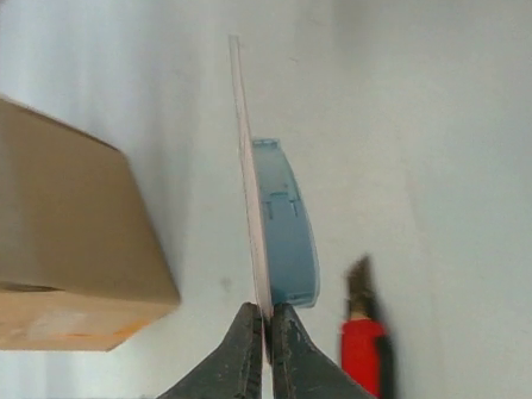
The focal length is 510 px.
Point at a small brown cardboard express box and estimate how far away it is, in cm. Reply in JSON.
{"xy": [36, 274], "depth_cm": 34.7}
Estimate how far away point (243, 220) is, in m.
0.39
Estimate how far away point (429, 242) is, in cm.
29.3
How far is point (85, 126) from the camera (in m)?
0.57
